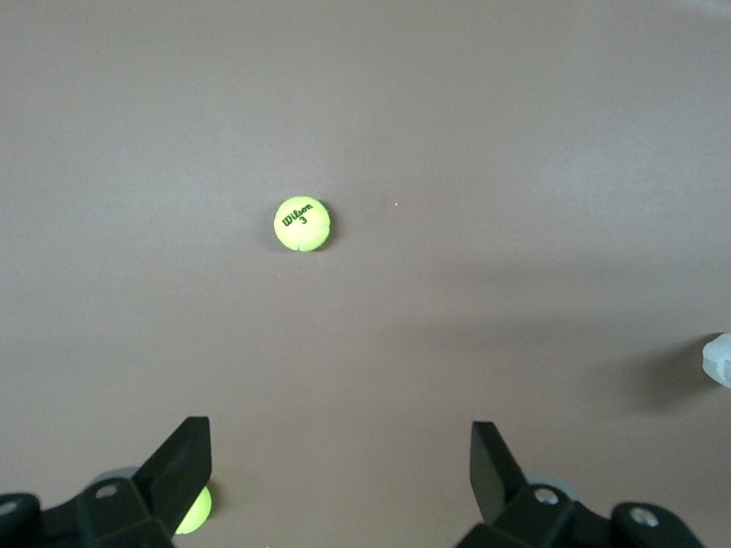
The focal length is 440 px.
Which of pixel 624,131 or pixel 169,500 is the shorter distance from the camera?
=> Pixel 169,500
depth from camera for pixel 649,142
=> 57.1 centimetres
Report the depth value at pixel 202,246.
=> 58.7 centimetres
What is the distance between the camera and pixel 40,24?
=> 55.6 centimetres
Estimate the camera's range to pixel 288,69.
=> 56.1 centimetres
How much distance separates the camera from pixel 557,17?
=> 55.3 centimetres
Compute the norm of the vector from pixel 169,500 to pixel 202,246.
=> 50.5 centimetres
